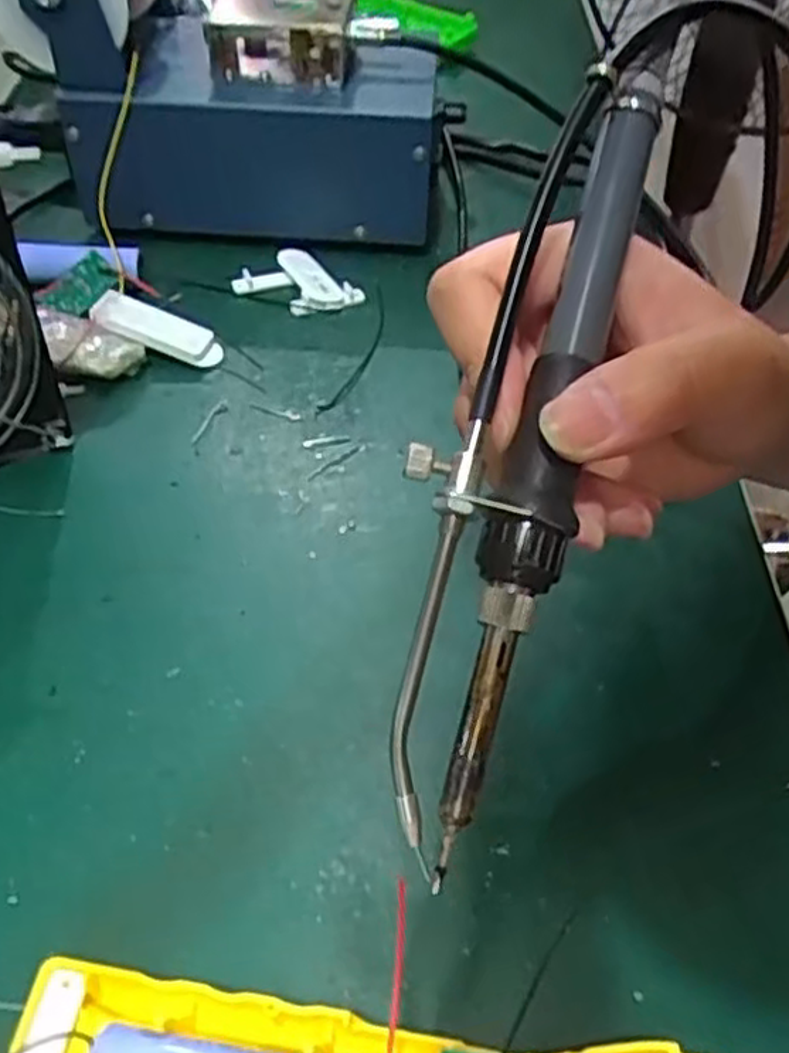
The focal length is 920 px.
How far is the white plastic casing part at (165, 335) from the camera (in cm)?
41.3
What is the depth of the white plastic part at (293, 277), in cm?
45.2
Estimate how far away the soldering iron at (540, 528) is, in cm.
20.5
